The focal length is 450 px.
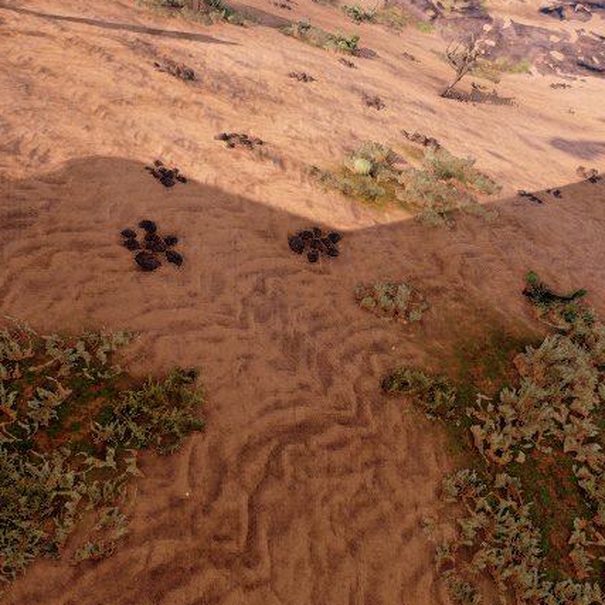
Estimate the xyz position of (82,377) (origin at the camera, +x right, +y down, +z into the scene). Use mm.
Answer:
(-1605, 545, 3490)

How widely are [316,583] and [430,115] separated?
11.3 meters

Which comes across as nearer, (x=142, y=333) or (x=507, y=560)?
(x=507, y=560)

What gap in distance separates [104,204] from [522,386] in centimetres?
489

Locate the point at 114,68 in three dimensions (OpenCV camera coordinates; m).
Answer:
(-3.28, -4.12, 8.06)

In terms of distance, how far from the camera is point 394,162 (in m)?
8.43

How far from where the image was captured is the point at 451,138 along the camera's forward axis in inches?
412

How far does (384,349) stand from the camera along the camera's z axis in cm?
461

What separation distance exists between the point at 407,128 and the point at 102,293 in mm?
8295

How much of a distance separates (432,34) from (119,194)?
21.0m

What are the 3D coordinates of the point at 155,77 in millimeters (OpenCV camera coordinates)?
(-2649, -4108, 8291)

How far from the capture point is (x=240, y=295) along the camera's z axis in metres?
4.57

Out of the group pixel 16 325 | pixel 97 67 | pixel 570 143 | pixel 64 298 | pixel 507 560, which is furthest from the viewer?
pixel 570 143

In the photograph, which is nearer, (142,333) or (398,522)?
(398,522)

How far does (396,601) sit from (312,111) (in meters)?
8.73

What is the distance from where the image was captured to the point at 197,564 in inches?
110

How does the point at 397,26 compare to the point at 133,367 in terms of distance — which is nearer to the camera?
the point at 133,367

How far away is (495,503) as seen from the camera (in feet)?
11.8

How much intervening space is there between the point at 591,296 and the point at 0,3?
11.9 meters

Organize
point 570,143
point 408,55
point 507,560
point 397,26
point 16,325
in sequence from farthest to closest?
point 397,26 → point 408,55 → point 570,143 → point 16,325 → point 507,560

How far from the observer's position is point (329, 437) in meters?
3.67

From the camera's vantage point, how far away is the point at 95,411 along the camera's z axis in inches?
131

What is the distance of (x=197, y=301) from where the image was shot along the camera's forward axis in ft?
14.4
